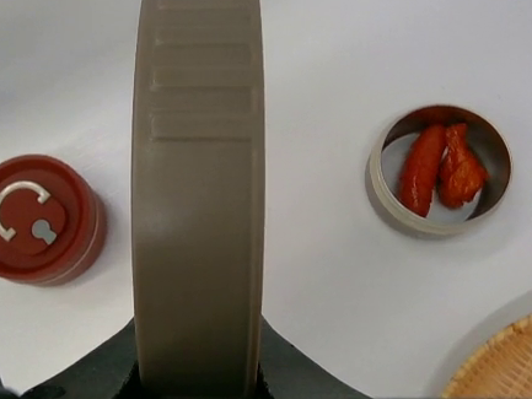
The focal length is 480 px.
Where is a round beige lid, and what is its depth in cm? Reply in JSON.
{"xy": [197, 154], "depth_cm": 6.9}
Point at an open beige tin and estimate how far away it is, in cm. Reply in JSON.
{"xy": [379, 184], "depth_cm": 41.4}
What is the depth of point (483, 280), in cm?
42.9
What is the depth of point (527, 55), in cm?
47.3
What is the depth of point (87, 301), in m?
0.46
